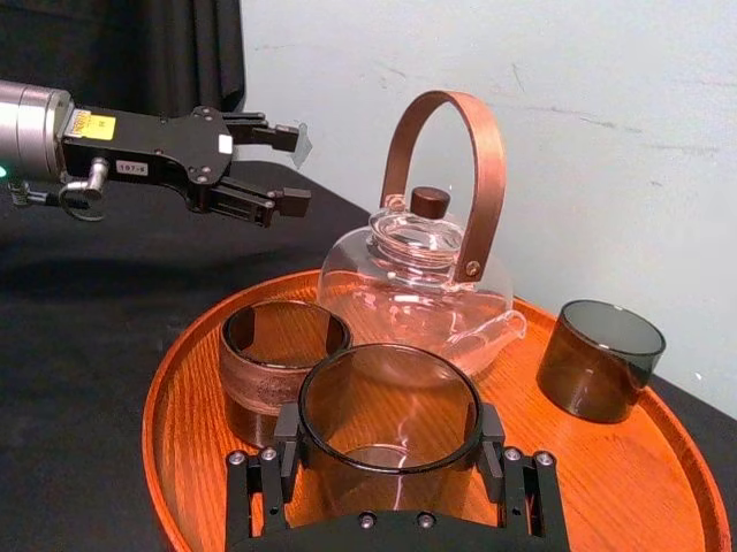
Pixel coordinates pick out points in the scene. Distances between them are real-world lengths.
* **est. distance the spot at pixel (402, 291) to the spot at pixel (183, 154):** 6.4 inches
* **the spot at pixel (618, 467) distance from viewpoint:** 10.5 inches
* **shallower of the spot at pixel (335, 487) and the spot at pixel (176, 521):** the spot at pixel (335, 487)
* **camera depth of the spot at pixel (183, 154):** 11.3 inches
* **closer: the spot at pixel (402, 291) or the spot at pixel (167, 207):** the spot at pixel (402, 291)
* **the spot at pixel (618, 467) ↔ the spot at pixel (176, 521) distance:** 9.6 inches
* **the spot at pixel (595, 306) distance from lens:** 12.9 inches
